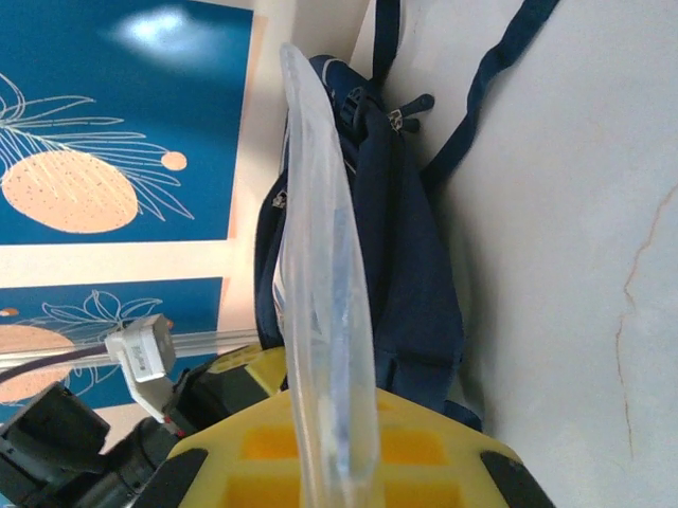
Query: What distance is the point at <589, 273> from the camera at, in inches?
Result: Roughly 9.0 in
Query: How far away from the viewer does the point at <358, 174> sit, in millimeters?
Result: Roughly 328 mm
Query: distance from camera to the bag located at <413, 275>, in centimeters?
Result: Roughly 29.7 cm
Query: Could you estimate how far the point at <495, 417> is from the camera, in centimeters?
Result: Roughly 30.3 cm
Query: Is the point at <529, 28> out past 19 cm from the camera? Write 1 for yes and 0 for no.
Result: 1
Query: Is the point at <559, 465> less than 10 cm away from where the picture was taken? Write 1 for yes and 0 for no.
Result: 0
